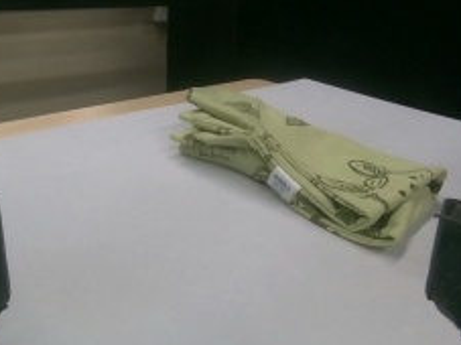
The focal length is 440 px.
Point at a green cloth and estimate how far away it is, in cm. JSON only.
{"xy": [362, 191], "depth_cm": 32.5}
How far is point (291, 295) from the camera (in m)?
0.259
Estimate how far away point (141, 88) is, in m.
1.898
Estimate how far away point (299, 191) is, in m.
0.333
